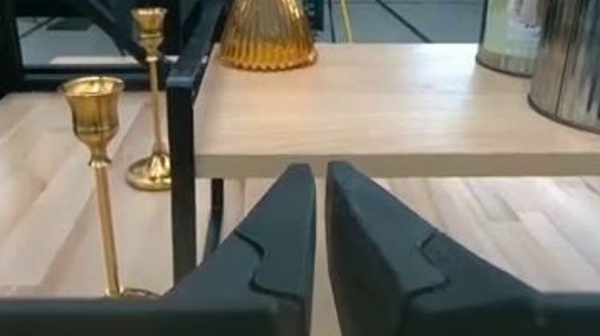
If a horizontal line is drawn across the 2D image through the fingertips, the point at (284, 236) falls below it.
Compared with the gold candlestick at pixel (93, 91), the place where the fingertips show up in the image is lower.
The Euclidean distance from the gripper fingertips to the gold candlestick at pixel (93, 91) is 8 in.
